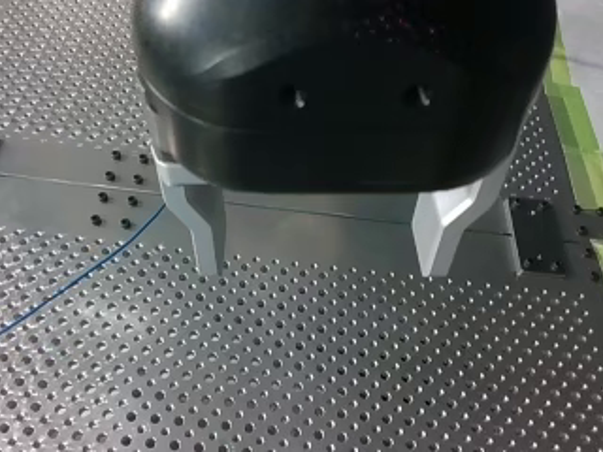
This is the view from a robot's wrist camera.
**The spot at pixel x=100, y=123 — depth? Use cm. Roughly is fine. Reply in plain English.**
The camera is 66cm from the spot at pixel x=100, y=123.

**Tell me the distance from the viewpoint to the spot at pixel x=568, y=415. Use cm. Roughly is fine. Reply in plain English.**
I'd estimate 53cm.

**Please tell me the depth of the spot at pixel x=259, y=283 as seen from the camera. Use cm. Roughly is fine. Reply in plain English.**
The camera is 57cm from the spot at pixel x=259, y=283.

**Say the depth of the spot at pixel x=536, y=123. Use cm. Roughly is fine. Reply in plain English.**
The depth is 76cm.

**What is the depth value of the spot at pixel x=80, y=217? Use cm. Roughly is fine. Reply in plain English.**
Depth: 58cm.

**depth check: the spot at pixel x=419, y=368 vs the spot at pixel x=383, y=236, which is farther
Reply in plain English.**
That's the spot at pixel x=383, y=236.

